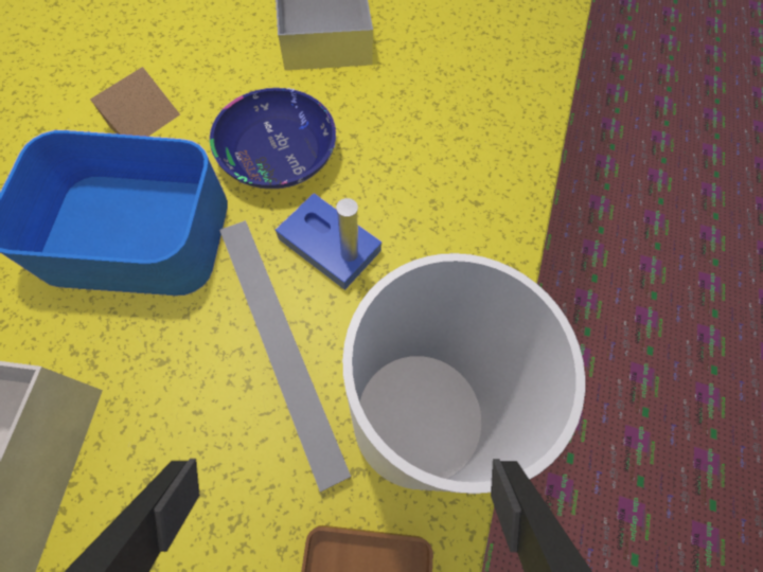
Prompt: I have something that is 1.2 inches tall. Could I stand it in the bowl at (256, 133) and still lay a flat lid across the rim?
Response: No.

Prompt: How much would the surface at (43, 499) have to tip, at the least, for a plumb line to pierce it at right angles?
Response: 90°.

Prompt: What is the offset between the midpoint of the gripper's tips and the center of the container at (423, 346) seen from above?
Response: 2.6 inches.

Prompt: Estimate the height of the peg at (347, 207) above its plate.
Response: 2.7 inches.

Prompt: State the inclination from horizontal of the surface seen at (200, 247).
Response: 90°.

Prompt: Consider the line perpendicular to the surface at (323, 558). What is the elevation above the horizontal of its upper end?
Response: 90°.

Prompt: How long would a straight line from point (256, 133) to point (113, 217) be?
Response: 5.9 inches.

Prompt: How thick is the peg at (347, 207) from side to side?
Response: 0.6 inches.

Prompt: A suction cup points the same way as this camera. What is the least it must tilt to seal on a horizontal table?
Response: 24°.

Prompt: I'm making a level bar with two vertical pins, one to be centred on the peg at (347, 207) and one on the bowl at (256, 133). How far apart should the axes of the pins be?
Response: 5.4 inches.

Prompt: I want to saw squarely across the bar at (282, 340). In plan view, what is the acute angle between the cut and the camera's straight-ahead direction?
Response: 65°.

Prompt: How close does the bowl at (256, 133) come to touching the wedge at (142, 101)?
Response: 2.4 inches.

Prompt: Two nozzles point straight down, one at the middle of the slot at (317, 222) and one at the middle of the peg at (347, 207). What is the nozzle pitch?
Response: 1.6 inches.

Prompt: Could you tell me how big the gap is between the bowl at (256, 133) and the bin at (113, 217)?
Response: 0.3 inches.

